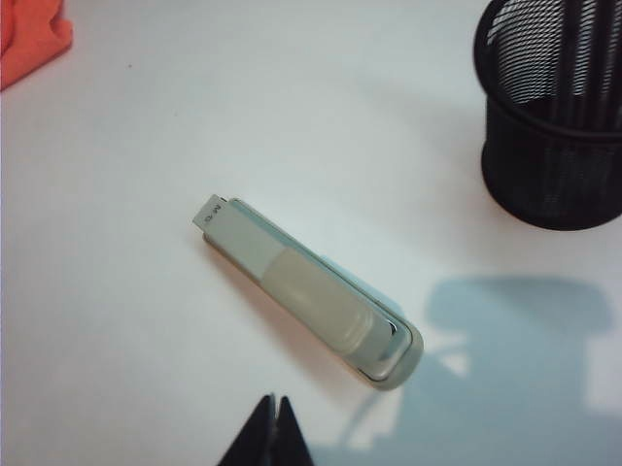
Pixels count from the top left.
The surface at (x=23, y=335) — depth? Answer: About 33.5 centimeters from the camera.
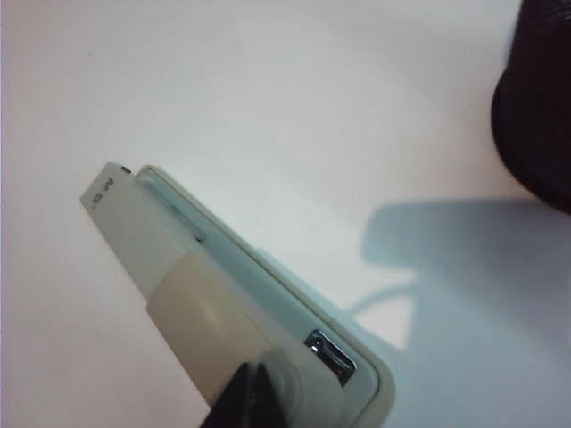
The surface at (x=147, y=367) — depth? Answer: About 18.6 centimeters from the camera.
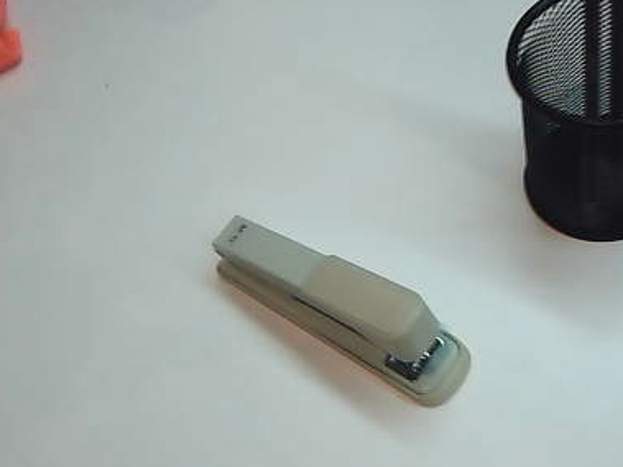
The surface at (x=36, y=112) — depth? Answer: About 58.3 centimeters from the camera.
